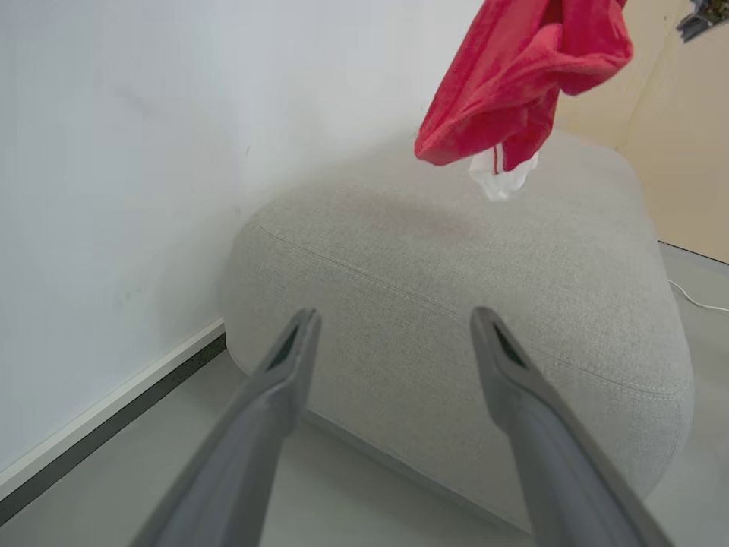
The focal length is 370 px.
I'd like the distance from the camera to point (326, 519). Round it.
About 48 cm.
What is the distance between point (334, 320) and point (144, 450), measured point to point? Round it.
About 37 cm.
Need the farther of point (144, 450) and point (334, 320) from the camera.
Point (144, 450).
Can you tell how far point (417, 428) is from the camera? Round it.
About 41 cm.
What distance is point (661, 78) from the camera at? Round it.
About 121 cm.
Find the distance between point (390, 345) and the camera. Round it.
About 39 cm.
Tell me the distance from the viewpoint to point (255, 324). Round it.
About 48 cm.
